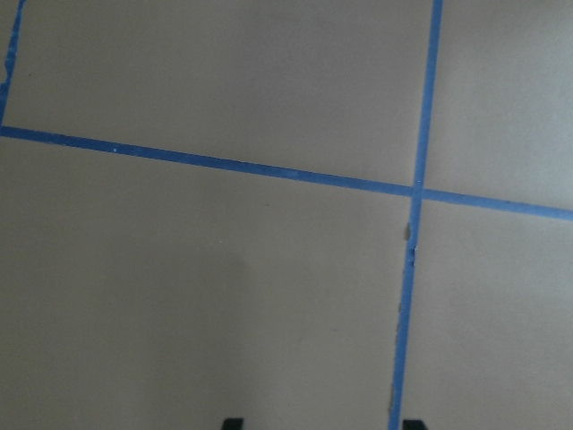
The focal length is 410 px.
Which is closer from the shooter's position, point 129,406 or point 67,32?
point 129,406

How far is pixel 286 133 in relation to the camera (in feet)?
1.309

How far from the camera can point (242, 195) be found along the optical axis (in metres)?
0.392

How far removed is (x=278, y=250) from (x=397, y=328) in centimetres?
13.2

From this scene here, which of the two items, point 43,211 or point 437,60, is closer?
point 43,211

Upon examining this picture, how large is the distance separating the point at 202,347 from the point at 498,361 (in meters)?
0.276

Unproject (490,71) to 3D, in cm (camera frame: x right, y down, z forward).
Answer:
(20.2, -14.2, 41.3)

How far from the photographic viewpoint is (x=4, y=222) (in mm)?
381

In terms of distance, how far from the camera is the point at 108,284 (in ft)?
1.246

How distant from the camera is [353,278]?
389 mm

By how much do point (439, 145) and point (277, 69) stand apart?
0.571 feet

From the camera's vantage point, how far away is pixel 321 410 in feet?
1.239

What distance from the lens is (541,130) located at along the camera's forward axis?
410 millimetres

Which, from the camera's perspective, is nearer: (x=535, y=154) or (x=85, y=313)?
(x=85, y=313)

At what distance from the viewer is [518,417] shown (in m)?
0.384

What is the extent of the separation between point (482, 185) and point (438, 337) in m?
0.151

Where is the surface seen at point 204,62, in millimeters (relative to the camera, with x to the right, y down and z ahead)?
(-81, -147, 402)

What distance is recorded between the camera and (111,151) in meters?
0.390

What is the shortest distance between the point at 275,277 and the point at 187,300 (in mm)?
83

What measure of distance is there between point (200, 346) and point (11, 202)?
220 millimetres

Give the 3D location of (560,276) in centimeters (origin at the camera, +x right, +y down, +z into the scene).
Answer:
(26.2, 6.0, 39.7)
